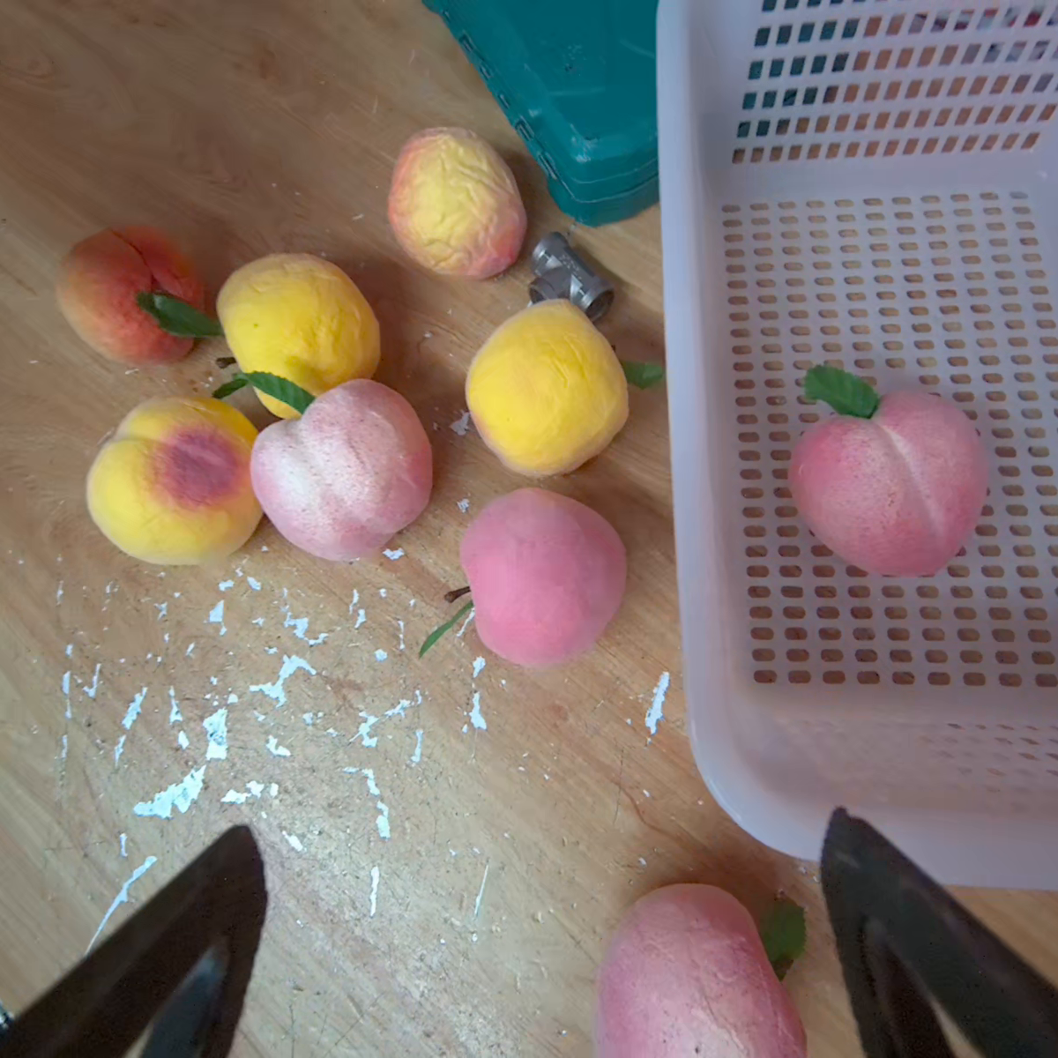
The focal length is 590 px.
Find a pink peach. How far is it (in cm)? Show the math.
Pixel: (696, 971)
Edge pixels: (599, 970), (774, 970)
Apparent span = 774 - 599 = 175 px
True span: about 6.4 cm
Distance = focal length * true span / apparent span = 590 * 6.4 / 175 = 21.6 cm
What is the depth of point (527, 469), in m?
0.276
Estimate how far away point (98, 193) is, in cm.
40.1
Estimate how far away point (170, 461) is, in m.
0.265
